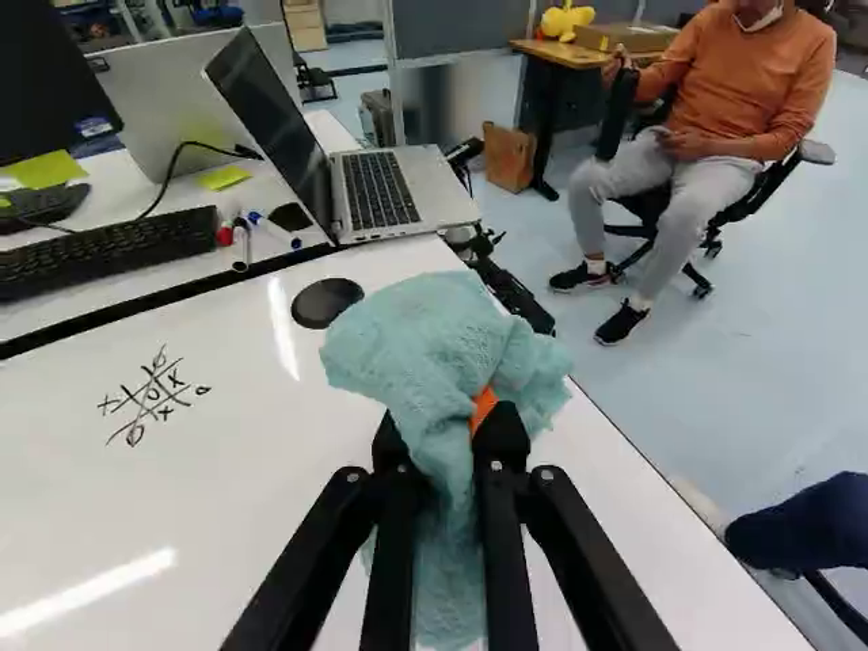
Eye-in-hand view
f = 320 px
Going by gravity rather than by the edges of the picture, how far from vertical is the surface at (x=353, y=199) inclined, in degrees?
89

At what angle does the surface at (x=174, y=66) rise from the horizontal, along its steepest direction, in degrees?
71

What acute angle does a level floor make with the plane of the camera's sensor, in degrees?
42

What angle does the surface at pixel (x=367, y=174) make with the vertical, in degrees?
89

